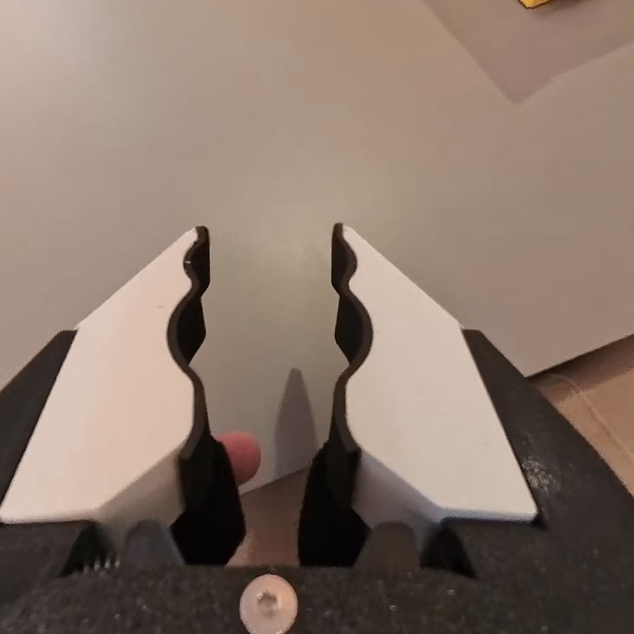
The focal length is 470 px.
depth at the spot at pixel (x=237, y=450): 19.1 cm.
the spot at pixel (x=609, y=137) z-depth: 26.6 cm.
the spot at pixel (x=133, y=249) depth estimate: 20.9 cm.
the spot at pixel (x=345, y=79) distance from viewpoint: 25.5 cm.
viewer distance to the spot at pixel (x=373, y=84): 25.7 cm.
